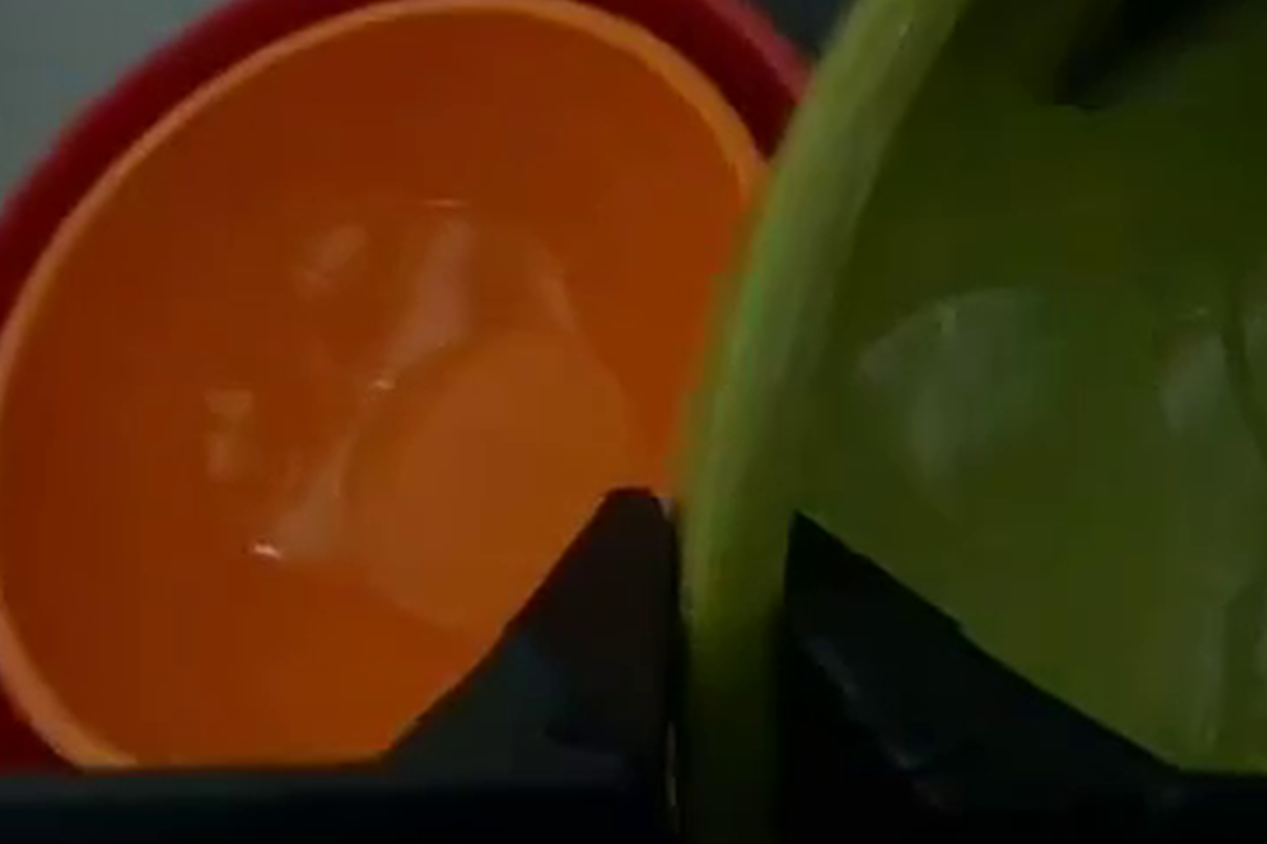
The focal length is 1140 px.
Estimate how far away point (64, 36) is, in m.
1.857
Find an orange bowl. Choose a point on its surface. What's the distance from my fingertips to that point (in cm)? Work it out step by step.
Where the fingertips would meet: at (733, 554), depth: about 11.0 cm
Orange bowl: at (344, 362), depth: about 33.3 cm
Ahead = object depth - fingertip depth = 33.3 - 11.0 = 22.3 cm
Right of the fingertips: about -9.3 cm
Down from the fingertips: about -1.7 cm
Total distance = sqrt(ahead^2 + right^2 + down^2) = sqrt(22.3^2 + (-9.3)^2 + (-1.7)^2) = 24.2 cm
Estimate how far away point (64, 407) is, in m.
0.306
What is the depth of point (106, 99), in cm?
33.1
